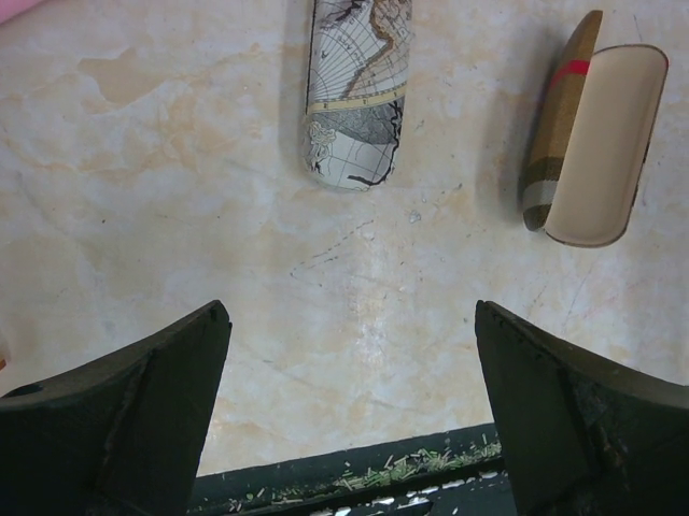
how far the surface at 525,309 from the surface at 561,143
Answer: 5.3 in
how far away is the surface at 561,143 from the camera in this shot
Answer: 10.9 in
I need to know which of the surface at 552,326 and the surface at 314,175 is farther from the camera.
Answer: The surface at 552,326
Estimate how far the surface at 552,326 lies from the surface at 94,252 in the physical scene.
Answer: 13.4 in
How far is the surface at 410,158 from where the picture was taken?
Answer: 11.8 in
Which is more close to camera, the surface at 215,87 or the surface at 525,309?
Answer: The surface at 215,87
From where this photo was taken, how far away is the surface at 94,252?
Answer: 9.3 in
